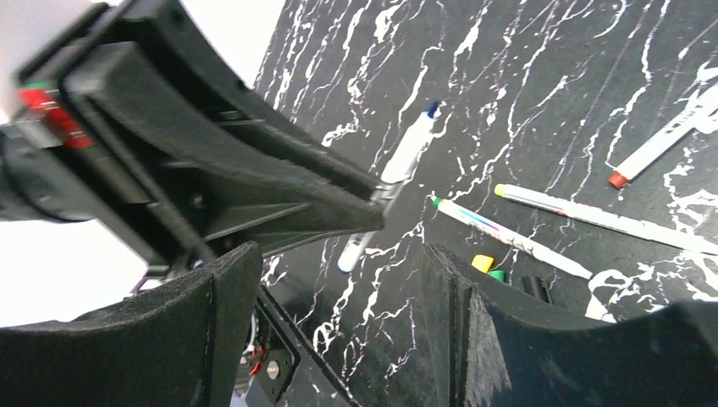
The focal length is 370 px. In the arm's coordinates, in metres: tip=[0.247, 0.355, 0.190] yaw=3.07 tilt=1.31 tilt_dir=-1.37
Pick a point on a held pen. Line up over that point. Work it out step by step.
Held pen: at (408, 153)
Where the gripper would land: (511, 282)
Error right in the picture ≈ 0.034 m, ignoring height (the point only appears left of the landing spot because of the viewpoint)
Error up in the picture ≈ 0.032 m
Picture right, in the arm's axes = (cos(yaw), sin(yaw)) = (cos(3.07), sin(3.07)) = (-0.997, 0.072)
Picture up, in the arm's axes = (-sin(yaw), cos(yaw)) = (-0.072, -0.997)
Move = error right · picture right + error up · picture up = 0.034 · (-0.997, 0.072) + 0.032 · (-0.072, -0.997) = (-0.036, -0.029) m
Target = tip + move = (0.247, 0.355) + (-0.036, -0.029) = (0.211, 0.326) m
Distance to move = √((-0.036)² + (-0.029)²) = 0.046 m
Already lined up (within 0.02 m)? 0.046 ≥ 0.02, so no
